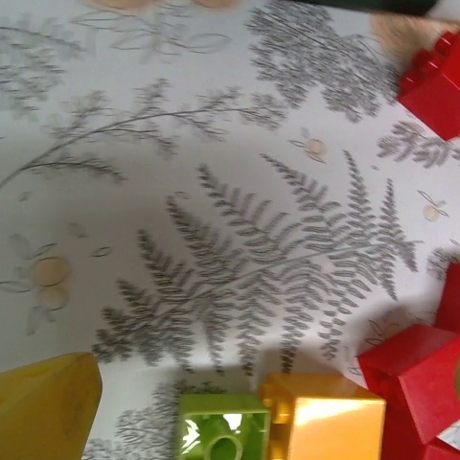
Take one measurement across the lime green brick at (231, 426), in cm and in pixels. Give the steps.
Real size ~ 3.3 cm
Edges: (178, 426), (268, 426)
Size in pixels = 268 - 178 = 90 px
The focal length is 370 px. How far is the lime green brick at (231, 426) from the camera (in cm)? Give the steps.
Depth = focal length * real size / size in pixels = 370 * 3.3 / 90 = 13.6 cm
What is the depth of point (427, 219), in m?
0.198
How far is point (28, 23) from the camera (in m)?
0.144
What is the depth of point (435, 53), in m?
0.177
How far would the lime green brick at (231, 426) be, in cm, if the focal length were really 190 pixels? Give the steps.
Depth = focal length * real size / size in pixels = 190 * 3.3 / 90 = 7.0 cm
